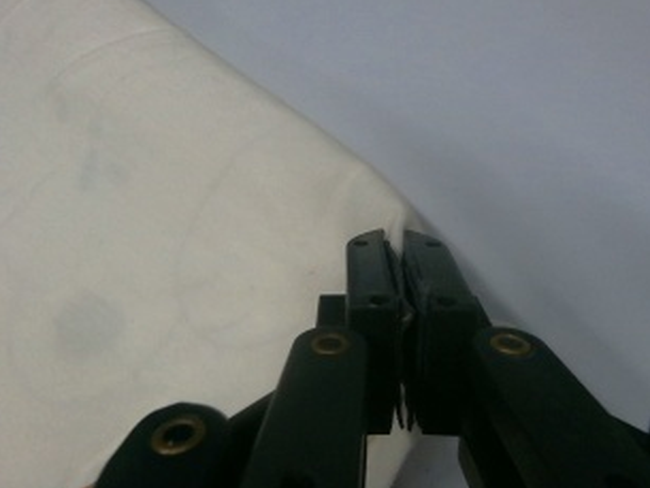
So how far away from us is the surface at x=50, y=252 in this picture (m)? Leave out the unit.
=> 0.161
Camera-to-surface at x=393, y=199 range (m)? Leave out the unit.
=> 0.128
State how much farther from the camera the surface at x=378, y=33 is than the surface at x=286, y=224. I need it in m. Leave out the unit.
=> 0.044
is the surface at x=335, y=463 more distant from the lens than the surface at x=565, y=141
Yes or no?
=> no
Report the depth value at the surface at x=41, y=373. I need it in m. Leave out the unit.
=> 0.130
